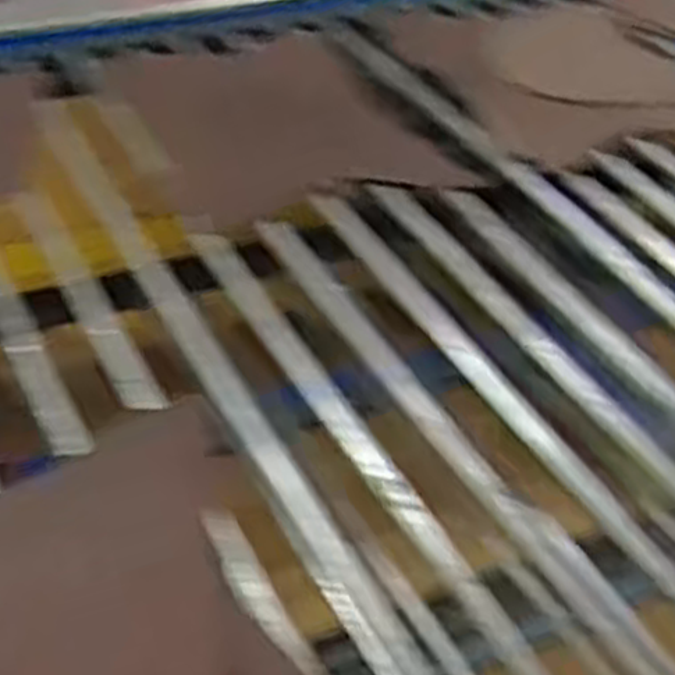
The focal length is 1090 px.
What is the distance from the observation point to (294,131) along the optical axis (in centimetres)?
97.2

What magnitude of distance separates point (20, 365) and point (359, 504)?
24.3cm

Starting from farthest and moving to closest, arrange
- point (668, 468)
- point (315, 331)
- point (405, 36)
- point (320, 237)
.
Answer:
1. point (405, 36)
2. point (320, 237)
3. point (315, 331)
4. point (668, 468)

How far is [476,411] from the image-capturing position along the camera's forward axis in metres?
0.728

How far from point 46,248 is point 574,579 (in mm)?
447

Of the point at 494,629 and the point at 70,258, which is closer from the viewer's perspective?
the point at 494,629

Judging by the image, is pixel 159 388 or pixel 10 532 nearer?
pixel 10 532

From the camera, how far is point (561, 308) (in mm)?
856

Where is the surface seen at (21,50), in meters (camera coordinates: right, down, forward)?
(-0.303, -0.275, 1.038)

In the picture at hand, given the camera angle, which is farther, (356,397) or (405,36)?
(405,36)

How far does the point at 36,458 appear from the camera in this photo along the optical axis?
0.659 meters

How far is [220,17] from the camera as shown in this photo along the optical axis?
1.151 meters

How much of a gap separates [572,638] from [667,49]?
2.597 ft

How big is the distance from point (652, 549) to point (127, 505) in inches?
12.34

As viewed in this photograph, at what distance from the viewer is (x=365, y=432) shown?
2.317 feet

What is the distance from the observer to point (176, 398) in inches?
27.97

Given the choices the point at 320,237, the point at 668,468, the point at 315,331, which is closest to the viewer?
the point at 668,468

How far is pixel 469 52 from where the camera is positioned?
117.5 centimetres

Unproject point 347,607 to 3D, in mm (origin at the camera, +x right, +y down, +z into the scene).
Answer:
(5, 150, 605)

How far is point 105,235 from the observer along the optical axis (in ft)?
2.754

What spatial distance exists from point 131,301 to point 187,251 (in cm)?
7.6

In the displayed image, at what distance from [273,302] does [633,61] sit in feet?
1.918

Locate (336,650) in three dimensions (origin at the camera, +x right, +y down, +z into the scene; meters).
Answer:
(-0.001, 0.166, 0.577)
